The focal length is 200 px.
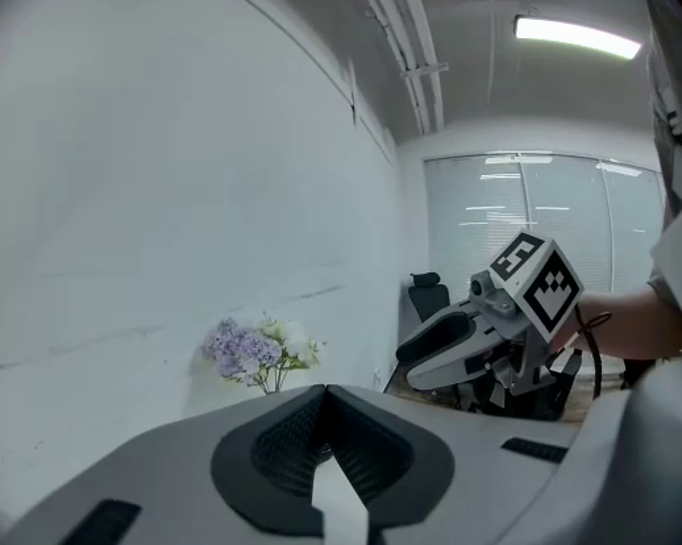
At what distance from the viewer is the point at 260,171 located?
1.484 feet

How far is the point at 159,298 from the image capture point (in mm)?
252

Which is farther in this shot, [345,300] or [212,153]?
[345,300]

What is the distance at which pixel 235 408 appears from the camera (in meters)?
0.065

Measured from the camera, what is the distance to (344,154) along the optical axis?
87.7cm

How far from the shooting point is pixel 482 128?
1627 mm

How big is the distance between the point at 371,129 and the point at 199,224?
1.436 metres

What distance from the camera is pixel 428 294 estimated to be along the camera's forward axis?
1799 mm

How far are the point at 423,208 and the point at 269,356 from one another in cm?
212.3

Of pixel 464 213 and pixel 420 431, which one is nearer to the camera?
pixel 420 431

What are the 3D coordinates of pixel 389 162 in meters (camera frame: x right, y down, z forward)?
(0.436, -0.991, 1.664)

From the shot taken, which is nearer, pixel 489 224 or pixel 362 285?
pixel 362 285

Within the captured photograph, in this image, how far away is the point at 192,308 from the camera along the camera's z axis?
0.304 m

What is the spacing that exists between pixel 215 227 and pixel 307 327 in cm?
39.5

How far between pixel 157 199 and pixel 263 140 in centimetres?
32.7

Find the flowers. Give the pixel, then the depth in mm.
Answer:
[257,352], 254 mm

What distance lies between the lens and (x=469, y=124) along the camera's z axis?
1.688m

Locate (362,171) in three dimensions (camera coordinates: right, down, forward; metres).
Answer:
(0.126, -0.571, 1.067)
